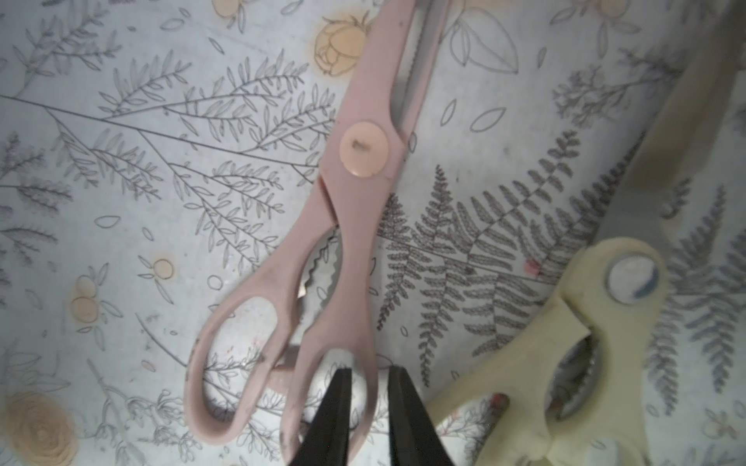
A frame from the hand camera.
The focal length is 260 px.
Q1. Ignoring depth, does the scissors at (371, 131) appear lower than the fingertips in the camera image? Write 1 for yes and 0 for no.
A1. 0

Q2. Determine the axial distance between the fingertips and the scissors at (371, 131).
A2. 0.031 metres

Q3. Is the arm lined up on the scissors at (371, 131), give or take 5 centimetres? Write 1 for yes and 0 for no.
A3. 0

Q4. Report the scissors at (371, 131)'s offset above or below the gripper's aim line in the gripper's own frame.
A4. up: 0.077 metres

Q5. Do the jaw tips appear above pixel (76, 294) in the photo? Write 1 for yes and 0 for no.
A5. 0

